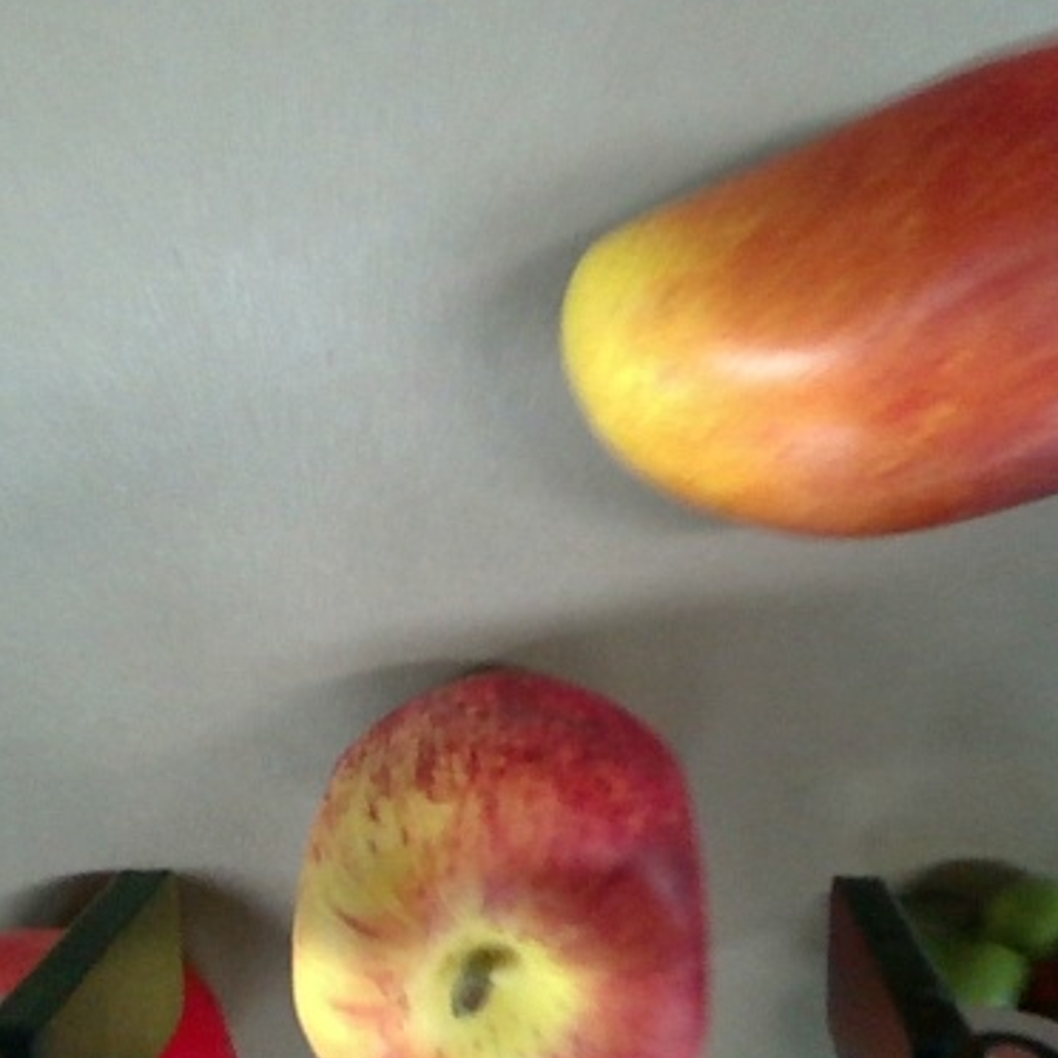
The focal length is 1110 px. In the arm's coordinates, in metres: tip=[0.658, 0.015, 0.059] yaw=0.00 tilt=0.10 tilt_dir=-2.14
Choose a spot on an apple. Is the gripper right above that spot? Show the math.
Apple: at (501, 917)
Going straight down, the gripper lands at: (503, 935)
Error right in the picture ≈ 0.000 m
Error up in the picture ≈ 0.005 m
Picture right, in the arm's axes = (cos(yaw), sin(yaw)) = (cos(0.00), sin(0.00)) = (1.000, 0.000)
Picture up, in the arm's axes = (-sin(yaw), cos(yaw)) = (0.000, 1.000)
Move = error right · picture right + error up · picture up = 0.000 · (1.000, 0.000) + 0.005 · (0.000, 1.000) = (0.000, 0.005) m
Goal = tip + move = (0.658, 0.015) + (0.000, 0.005) = (0.658, 0.020) m
Length of the move = √(0.000² + 0.005²) = 0.005 m
Lined up (within 0.02 m)? 0.005 < 0.02, so yes
